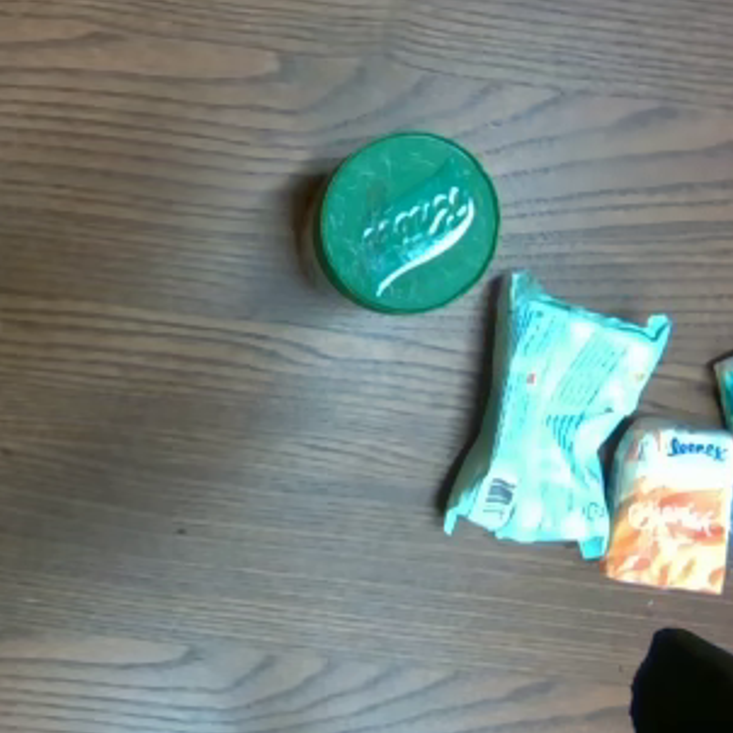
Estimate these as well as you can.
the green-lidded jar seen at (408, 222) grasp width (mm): 66
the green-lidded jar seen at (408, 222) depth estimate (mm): 280
